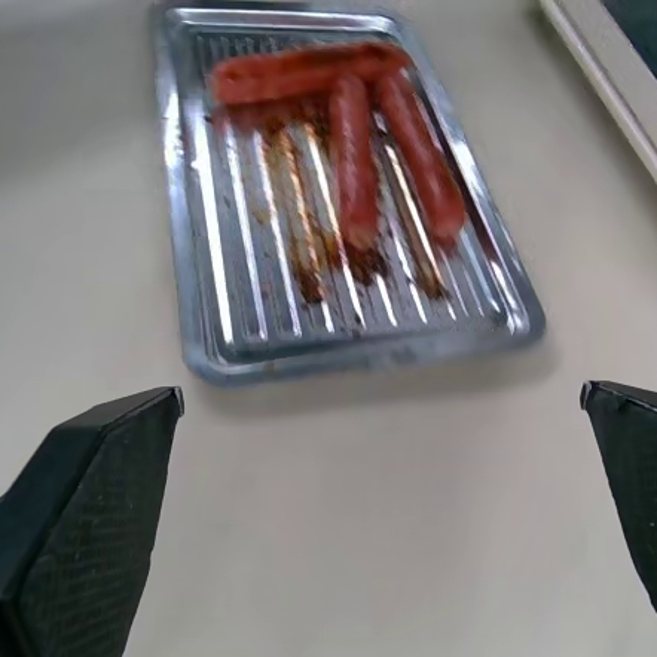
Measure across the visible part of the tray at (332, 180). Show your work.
Actual span ~ 14.1 cm
Opposite edges: (170, 197), (477, 166)
Apparent span = sqrt((477 - 170)**2 + (197 - 166)**2) = 309 px
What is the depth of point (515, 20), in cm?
37.1
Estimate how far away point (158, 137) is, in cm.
26.1
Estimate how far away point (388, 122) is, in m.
0.276
